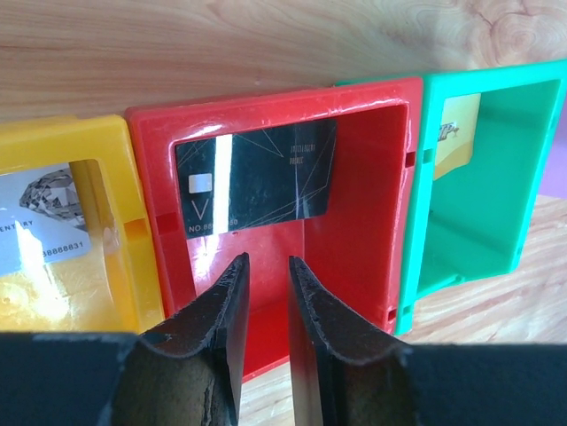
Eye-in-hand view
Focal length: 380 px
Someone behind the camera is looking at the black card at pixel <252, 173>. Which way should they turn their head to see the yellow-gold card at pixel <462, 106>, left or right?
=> Right
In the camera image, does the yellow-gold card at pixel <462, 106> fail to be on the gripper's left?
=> Yes
